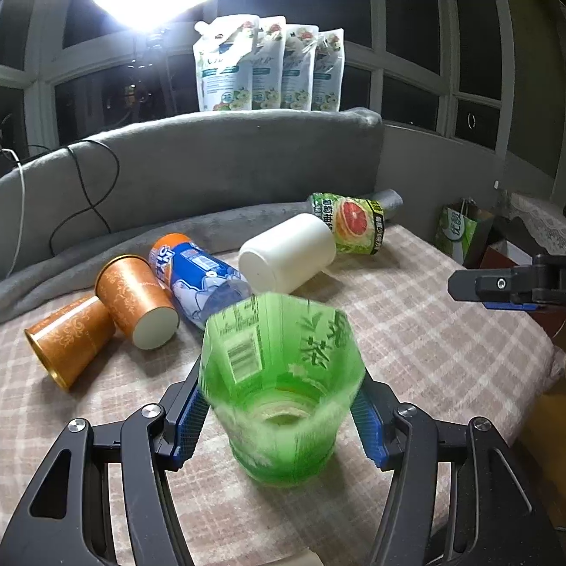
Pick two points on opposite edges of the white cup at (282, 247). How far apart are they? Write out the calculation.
True span ~ 6.8 cm
Edge pixels: (270, 228), (306, 282)
Apparent span = sqrt((306 - 270)**2 + (282 - 228)**2) = 65 px
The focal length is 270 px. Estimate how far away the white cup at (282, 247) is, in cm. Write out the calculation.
Distance from the camera = focal length * true span / apparent span = 270 * 6.8 / 65 = 28.2 cm
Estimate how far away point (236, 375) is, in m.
0.121
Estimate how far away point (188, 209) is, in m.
0.362
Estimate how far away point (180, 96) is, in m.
0.399
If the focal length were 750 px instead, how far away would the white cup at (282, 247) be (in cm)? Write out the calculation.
Distance from the camera = focal length * true span / apparent span = 750 * 6.8 / 65 = 78.5 cm
